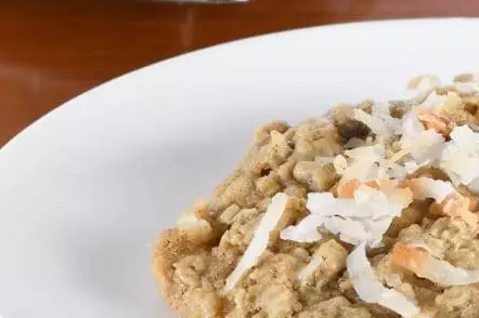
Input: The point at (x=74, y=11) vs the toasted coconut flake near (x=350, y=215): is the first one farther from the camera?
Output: Yes.
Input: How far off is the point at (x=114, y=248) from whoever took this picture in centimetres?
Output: Approx. 39.6 cm.
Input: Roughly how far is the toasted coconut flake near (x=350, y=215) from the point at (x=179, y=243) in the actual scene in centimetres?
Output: Approx. 2.6 cm.
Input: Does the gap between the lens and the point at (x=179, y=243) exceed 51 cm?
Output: No.
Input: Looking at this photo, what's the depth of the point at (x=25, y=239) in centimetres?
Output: Approx. 39.0 cm.
